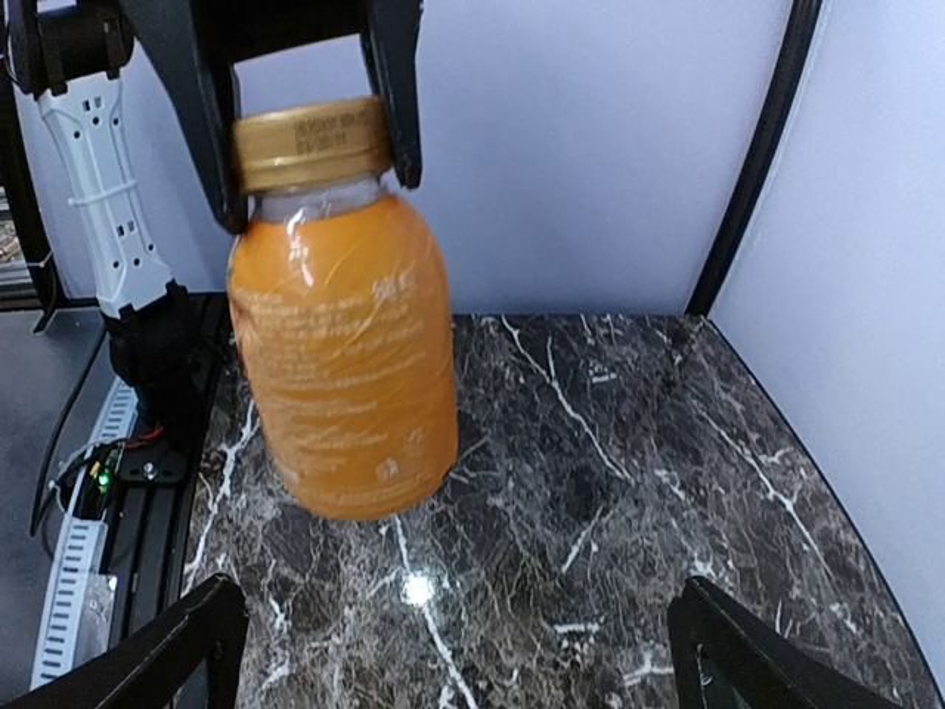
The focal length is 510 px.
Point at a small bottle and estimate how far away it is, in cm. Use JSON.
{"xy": [340, 291], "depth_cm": 10.9}
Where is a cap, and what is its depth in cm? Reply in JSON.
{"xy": [330, 144], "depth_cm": 10.0}
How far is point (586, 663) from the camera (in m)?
0.338
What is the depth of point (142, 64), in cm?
42.1
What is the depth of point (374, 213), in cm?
11.3
